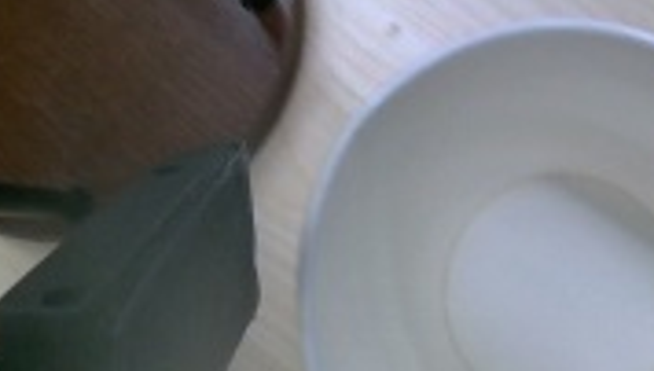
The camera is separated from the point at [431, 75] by 114 millimetres.
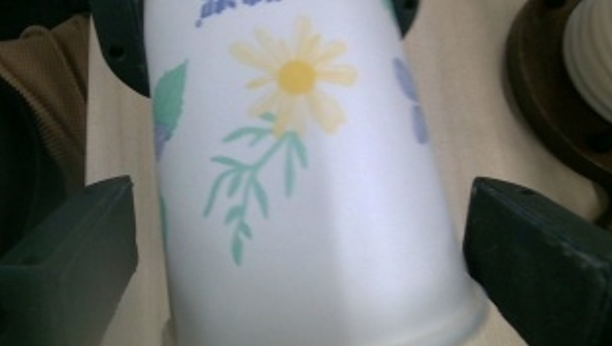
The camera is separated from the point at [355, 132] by 68 millimetres.
